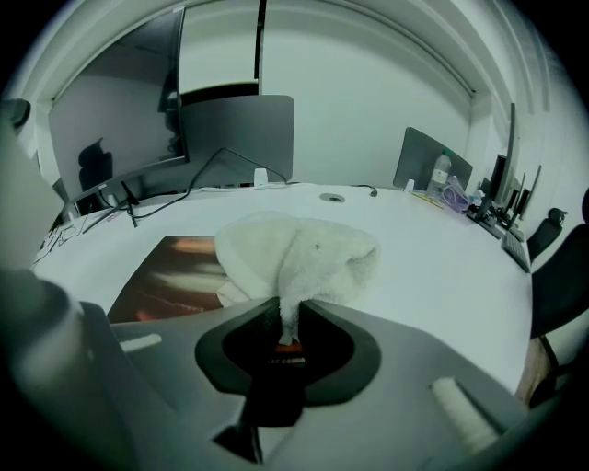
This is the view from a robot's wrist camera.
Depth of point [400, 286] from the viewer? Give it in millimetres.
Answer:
143
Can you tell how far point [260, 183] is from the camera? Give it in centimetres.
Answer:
37.5
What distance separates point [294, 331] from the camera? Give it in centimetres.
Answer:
9.9
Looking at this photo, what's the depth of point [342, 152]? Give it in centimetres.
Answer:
39.2
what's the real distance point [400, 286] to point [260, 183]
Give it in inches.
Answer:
15.3
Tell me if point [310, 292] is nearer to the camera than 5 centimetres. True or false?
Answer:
False.
